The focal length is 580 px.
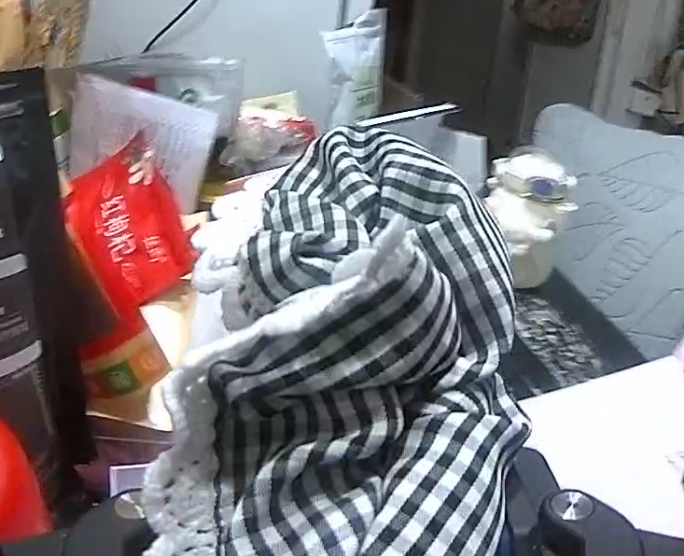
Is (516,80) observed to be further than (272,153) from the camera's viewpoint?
Yes

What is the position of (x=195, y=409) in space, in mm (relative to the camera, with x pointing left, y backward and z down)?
(21, -79, 19)

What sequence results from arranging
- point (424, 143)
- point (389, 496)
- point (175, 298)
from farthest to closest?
point (424, 143), point (175, 298), point (389, 496)

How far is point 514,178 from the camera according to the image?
24.33 inches

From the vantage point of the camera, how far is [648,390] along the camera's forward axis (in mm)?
394

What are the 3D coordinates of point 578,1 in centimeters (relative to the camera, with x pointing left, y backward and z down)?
(-90.7, -187.5, -104.9)

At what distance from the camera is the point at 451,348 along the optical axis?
85mm

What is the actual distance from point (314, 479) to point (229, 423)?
1.5cm

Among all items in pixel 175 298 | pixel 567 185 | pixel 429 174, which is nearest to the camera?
pixel 429 174

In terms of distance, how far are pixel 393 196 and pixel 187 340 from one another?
1.000 ft

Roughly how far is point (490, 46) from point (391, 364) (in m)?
3.26

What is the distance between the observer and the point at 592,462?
1.091 feet

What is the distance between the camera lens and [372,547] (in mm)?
67

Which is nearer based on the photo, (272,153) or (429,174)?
(429,174)

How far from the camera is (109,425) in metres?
0.33

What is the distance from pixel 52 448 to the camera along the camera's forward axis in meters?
0.29

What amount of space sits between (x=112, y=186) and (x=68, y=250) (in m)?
0.18

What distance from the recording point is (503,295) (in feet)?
0.30

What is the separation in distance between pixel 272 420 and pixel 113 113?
1.442 feet

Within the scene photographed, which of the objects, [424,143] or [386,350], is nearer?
[386,350]

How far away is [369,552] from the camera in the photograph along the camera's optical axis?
6.7 centimetres

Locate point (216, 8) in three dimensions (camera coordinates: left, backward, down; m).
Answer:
(0.203, -0.833, -0.430)

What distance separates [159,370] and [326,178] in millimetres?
251
